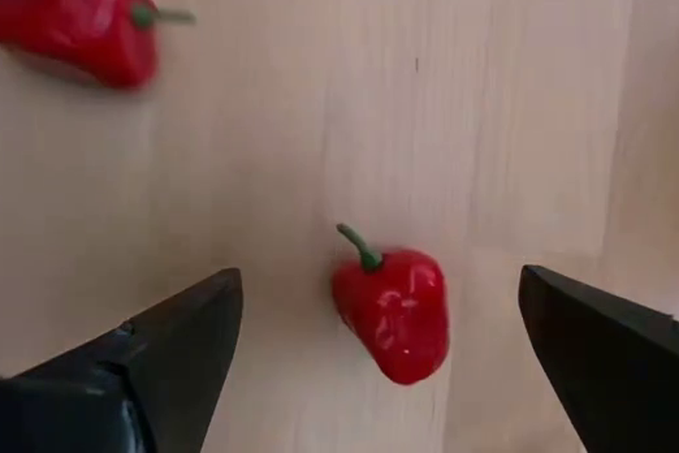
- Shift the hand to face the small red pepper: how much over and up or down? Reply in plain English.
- That's 0.2in to the right and 0.0in down.
